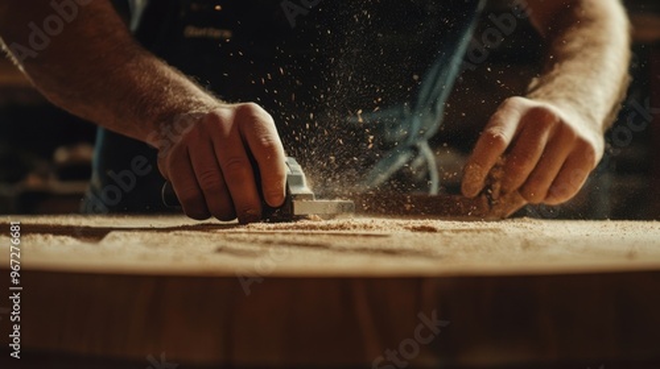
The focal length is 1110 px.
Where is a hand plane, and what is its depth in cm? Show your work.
Position in the image: (292, 200)
Opposite edges: (163, 194), (353, 202)
Size in pixels = sqrt((353 - 163)^2 + (202 - 194)^2) = 190 px
True size ≈ 14.5 cm
Depth = focal length * true size / size in pixels = 1110 * 14.5 / 190 = 84.7 cm
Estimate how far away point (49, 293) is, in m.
0.557
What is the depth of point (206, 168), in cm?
84.6
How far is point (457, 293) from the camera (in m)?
0.536
